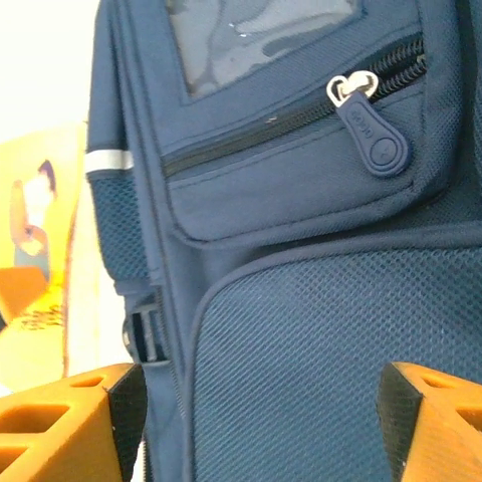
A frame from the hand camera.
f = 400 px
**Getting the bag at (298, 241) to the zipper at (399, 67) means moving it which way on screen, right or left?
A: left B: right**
B: right

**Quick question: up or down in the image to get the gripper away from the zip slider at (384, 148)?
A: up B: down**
B: down

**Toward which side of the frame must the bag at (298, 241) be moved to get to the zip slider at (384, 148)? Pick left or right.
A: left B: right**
B: right

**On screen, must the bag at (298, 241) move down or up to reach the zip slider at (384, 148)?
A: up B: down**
A: up

